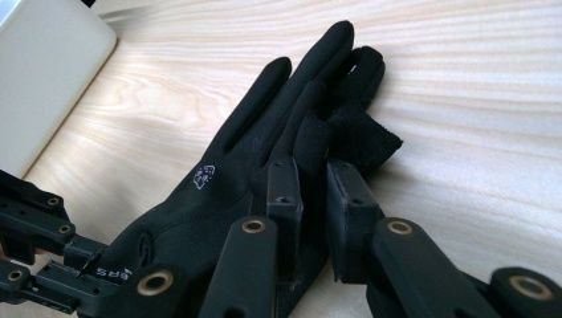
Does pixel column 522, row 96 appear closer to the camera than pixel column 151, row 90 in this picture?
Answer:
Yes.
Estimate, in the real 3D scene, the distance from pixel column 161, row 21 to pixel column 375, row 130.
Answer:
Around 33.7 cm.
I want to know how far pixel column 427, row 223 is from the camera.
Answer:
Pixel column 427, row 223 sits about 11.4 cm away.
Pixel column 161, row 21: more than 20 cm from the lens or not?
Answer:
Yes.
